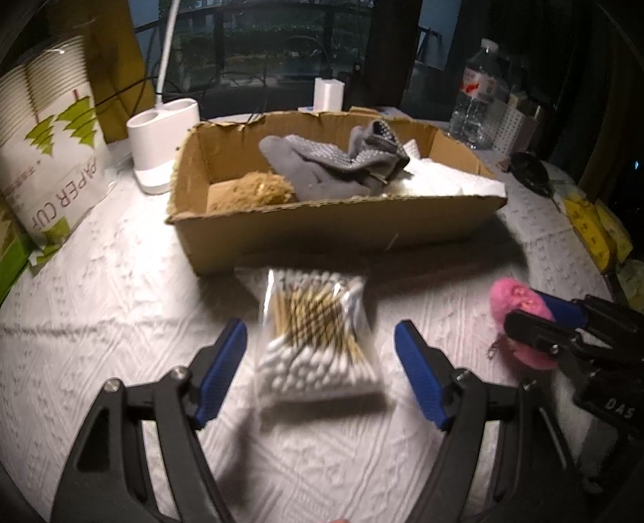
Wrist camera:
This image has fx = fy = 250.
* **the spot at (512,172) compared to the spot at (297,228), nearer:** spot at (297,228)
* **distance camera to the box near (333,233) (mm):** 153
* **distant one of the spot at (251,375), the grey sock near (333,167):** grey sock near (333,167)
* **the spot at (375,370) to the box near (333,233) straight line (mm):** 83
